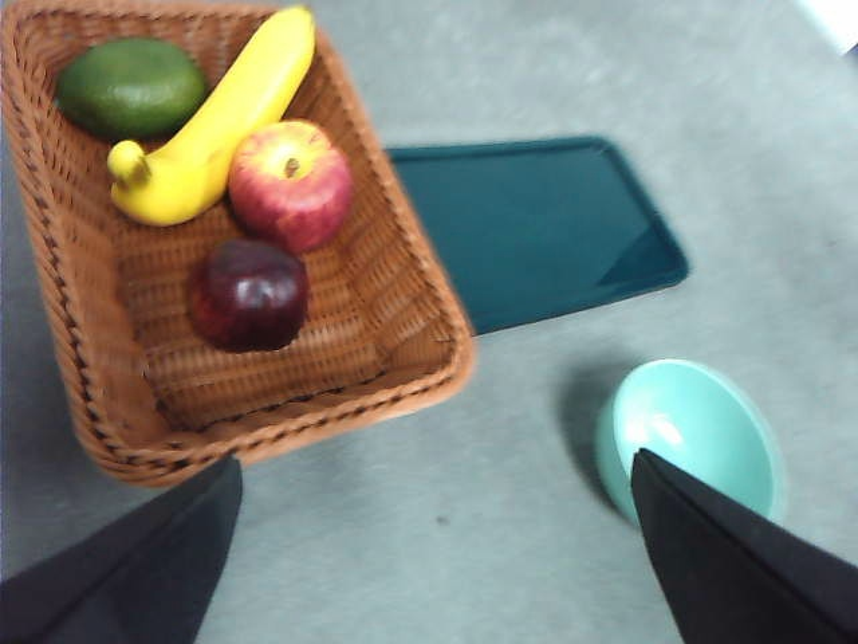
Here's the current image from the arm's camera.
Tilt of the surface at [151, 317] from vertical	87 degrees
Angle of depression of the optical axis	55 degrees
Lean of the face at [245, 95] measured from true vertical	73 degrees
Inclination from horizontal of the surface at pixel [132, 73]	15 degrees
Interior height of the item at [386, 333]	0.05 meters
